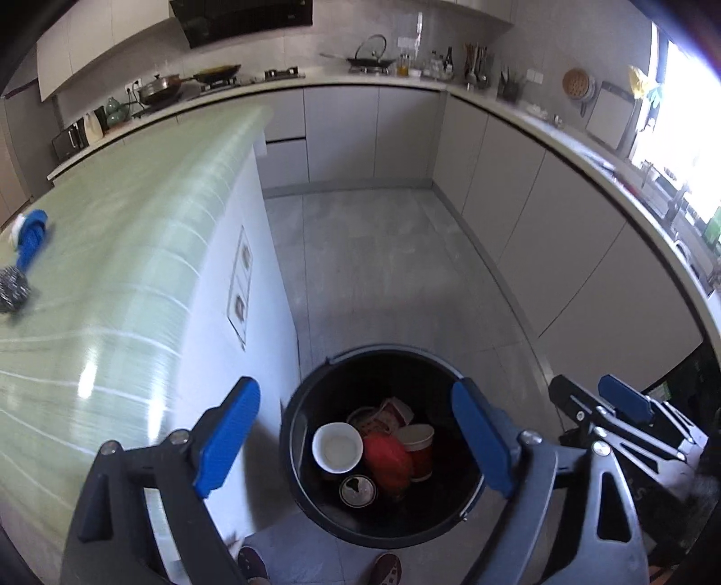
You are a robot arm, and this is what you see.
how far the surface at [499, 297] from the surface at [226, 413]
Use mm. 1405
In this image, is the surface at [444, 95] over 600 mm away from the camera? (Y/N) Y
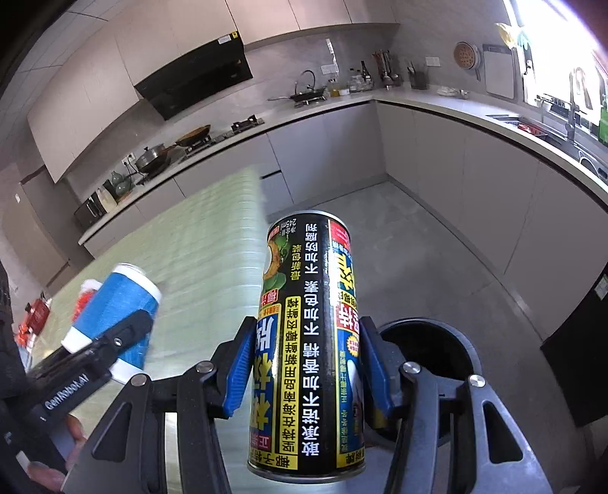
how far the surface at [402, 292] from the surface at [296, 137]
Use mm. 1249
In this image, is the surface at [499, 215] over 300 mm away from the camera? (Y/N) Y
